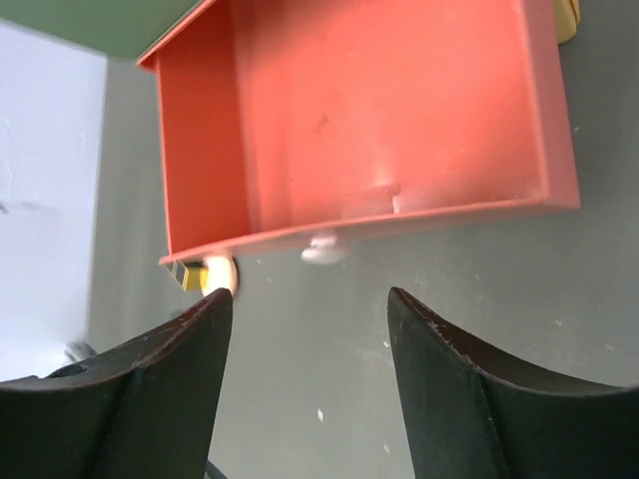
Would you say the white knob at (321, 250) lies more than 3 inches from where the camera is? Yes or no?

yes

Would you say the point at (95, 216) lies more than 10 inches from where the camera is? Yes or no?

yes

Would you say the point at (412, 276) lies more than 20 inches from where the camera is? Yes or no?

no

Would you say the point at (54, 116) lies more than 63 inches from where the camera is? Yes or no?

no

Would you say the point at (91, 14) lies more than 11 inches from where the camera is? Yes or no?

no

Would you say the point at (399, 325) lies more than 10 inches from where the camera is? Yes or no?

no

